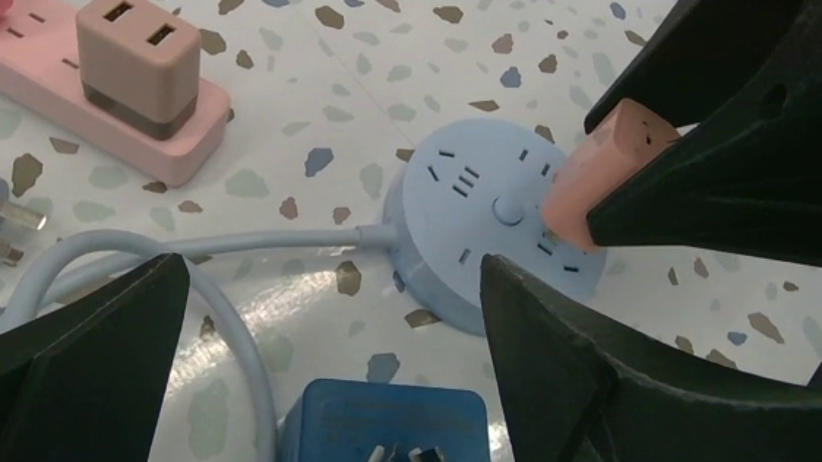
Operator: distance left right from fingers to the blue cube at pixel (383, 455) in cm?
Robot: About 1.4cm right, I think.
